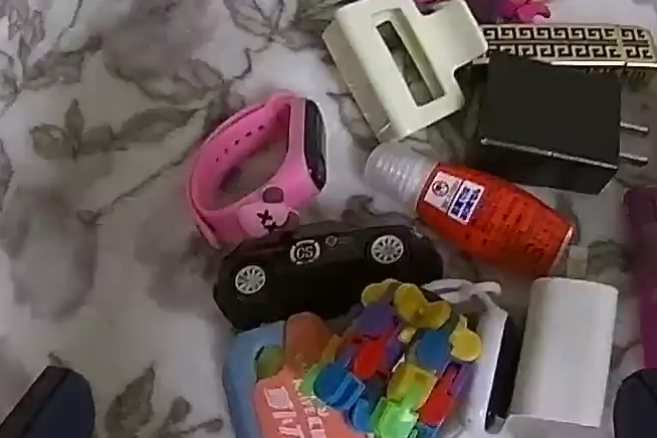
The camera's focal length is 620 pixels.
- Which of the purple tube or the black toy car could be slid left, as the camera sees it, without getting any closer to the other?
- The black toy car
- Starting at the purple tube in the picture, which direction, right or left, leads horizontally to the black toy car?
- Left
